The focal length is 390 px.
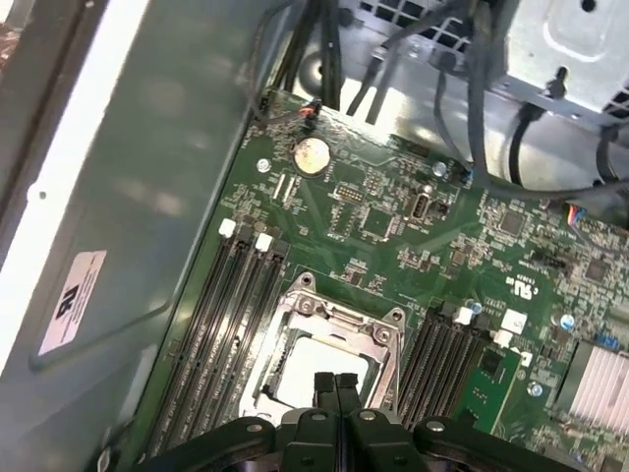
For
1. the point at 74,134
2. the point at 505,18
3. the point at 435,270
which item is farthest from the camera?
the point at 435,270

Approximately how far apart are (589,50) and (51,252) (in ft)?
0.601

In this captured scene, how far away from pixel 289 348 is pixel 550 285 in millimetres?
157

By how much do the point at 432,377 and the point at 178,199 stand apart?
0.551 ft

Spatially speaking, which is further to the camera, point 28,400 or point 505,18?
point 505,18

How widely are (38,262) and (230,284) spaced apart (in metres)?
0.148

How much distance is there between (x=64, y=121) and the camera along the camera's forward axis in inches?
2.85

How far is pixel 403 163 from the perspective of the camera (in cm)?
22.5

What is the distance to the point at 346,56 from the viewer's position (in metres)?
0.240

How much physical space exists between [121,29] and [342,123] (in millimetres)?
162

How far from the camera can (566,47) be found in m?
0.143

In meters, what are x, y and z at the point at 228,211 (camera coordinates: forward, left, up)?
(0.221, 0.047, 0.016)

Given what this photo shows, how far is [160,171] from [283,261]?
0.317 feet

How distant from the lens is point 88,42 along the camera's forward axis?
72mm

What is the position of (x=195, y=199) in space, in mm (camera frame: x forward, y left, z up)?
(186, 56, 20)

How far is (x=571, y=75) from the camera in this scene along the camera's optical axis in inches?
5.65

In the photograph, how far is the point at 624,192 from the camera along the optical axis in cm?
22.3

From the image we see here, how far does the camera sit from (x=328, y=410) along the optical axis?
117 mm

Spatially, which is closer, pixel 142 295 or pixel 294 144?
pixel 142 295

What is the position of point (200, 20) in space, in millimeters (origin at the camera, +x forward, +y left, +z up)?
(118, 34, 67)

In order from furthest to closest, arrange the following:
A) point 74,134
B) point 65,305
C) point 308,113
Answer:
point 308,113 → point 65,305 → point 74,134

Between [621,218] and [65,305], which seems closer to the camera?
[65,305]

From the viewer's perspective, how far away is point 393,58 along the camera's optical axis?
237 millimetres
